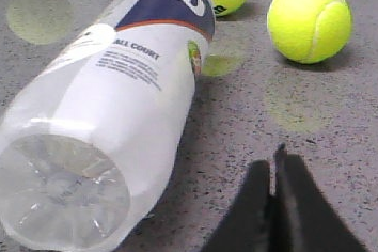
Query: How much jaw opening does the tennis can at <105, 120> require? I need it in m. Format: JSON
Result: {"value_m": 0.074}
